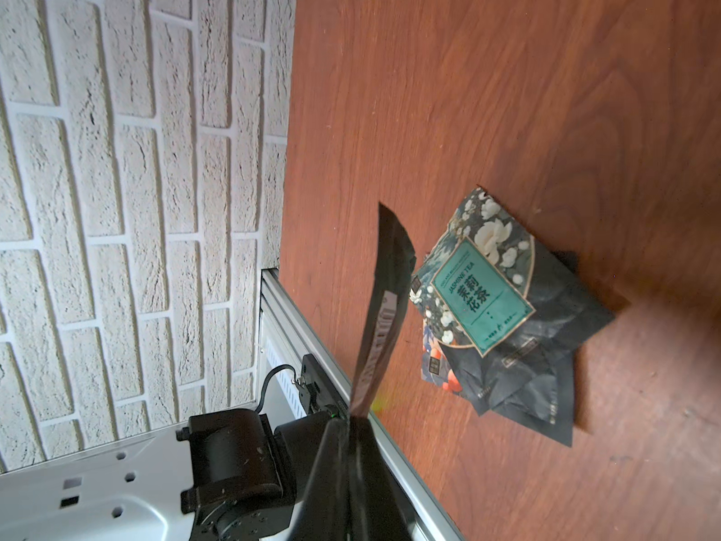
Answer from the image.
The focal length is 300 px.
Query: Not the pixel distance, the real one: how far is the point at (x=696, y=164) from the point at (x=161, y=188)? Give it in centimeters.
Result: Looks like 51.3 cm.
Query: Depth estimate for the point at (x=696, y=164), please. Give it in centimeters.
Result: Roughly 10.4 cm from the viewpoint.
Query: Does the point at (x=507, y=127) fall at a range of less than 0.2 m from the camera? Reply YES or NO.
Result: YES
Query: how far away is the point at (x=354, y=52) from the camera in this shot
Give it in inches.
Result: Estimated at 10.4 in.
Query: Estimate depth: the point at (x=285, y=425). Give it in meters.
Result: About 0.292 m from the camera.
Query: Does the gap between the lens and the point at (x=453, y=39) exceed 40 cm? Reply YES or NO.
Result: NO
